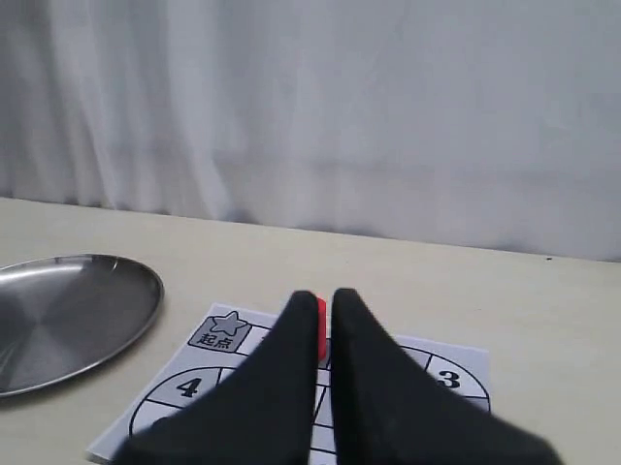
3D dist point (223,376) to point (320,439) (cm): 11.2
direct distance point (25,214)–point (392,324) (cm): 64.3
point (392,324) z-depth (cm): 52.0
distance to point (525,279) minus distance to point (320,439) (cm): 22.9
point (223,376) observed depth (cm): 44.4
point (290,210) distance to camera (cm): 75.1
